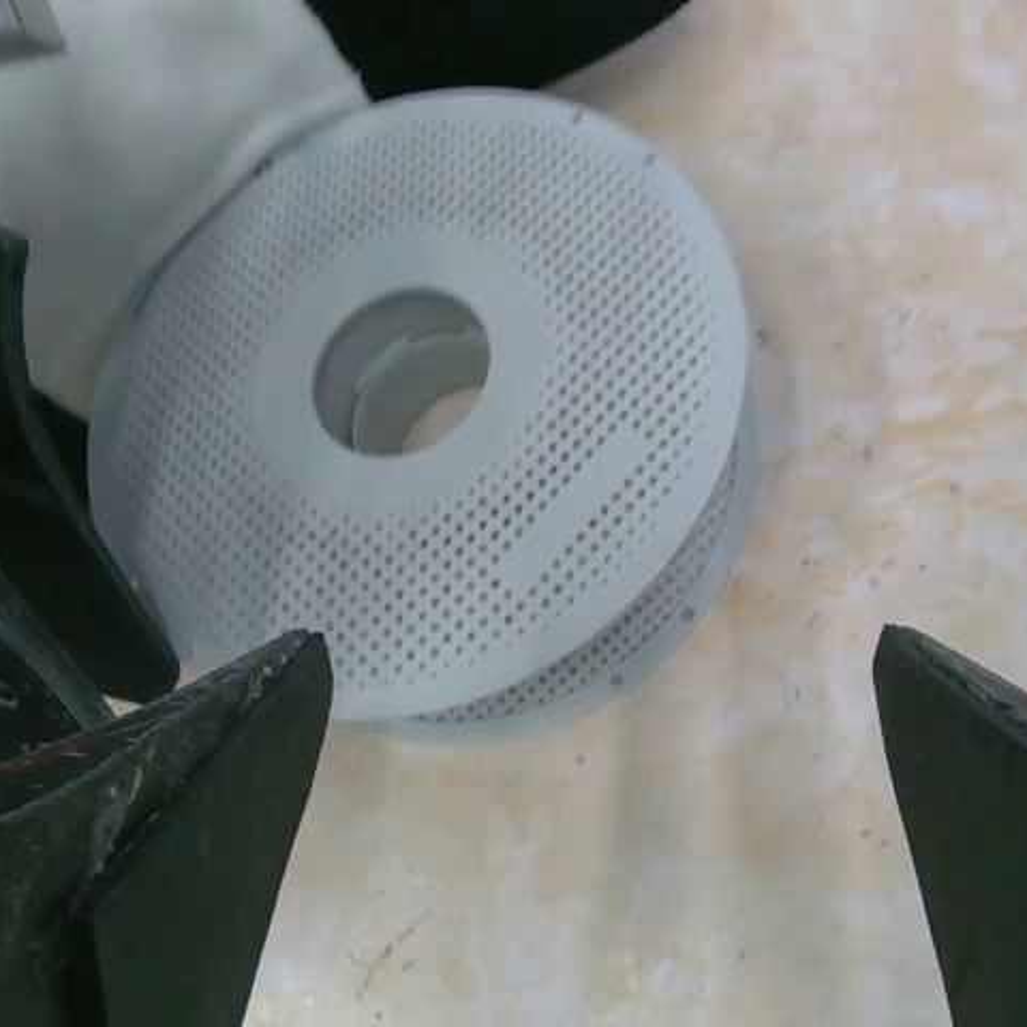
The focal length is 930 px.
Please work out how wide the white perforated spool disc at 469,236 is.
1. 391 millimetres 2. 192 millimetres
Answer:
2
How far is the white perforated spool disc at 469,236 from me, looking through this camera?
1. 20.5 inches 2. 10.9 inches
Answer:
2
